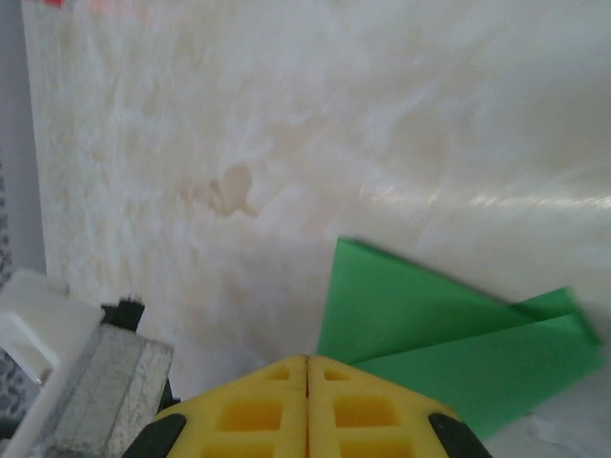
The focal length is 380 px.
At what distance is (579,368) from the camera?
0.092m

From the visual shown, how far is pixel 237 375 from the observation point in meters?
0.211

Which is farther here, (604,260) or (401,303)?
(401,303)

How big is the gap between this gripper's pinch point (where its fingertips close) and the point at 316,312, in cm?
6.7

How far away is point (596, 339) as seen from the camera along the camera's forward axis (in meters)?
0.091

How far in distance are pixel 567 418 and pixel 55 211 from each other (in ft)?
1.860

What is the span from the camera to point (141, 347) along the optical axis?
107mm

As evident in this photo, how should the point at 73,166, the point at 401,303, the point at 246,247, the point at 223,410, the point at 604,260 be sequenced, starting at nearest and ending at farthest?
1. the point at 223,410
2. the point at 604,260
3. the point at 401,303
4. the point at 246,247
5. the point at 73,166

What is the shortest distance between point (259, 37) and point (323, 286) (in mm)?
116

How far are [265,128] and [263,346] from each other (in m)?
0.107

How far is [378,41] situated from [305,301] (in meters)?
0.105

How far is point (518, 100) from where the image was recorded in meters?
0.098

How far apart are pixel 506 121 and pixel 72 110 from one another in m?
0.436

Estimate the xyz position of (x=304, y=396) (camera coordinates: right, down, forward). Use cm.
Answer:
(0.0, 3.1, 7.0)

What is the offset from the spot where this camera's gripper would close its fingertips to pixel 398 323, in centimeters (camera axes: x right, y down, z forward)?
(3.1, -0.4, 3.6)

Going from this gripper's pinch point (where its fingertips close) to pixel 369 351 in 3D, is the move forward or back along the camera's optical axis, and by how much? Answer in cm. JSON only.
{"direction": "forward", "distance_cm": 4.6}

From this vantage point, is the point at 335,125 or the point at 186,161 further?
the point at 186,161

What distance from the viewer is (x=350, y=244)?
14.1cm

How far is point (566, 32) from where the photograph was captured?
3.53 inches

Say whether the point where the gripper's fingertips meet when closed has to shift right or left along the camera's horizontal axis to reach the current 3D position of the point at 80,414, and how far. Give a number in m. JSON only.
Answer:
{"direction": "left", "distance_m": 0.054}

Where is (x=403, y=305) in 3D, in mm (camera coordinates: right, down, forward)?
(33, 25, 127)

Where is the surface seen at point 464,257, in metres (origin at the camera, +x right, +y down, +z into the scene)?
(0.048, 0.007, 0.113)

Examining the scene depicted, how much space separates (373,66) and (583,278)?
0.296 feet

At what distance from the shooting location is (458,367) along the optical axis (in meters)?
0.113

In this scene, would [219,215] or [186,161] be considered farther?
[186,161]

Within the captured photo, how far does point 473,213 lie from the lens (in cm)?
11.0

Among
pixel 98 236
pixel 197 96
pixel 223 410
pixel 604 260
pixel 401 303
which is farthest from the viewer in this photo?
pixel 98 236
